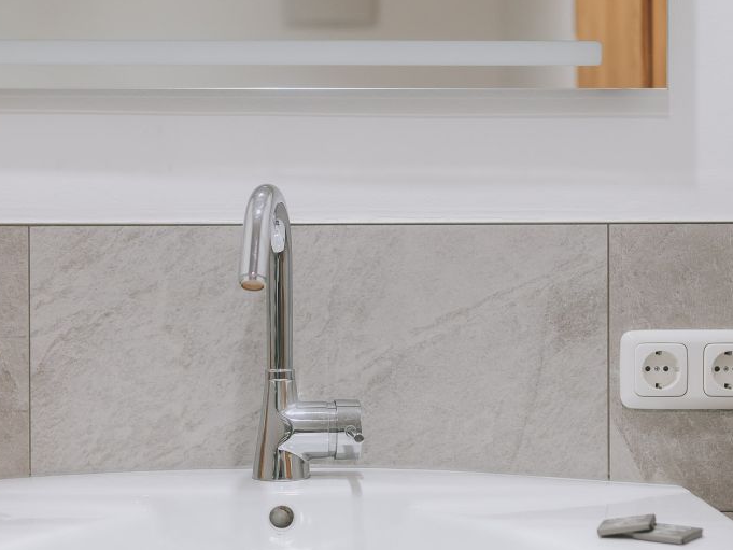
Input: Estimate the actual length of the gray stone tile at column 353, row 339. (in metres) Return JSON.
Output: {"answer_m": 0.58}
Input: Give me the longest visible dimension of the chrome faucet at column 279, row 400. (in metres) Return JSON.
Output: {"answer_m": 0.28}
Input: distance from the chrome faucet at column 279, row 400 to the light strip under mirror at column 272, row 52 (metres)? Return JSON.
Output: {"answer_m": 0.36}
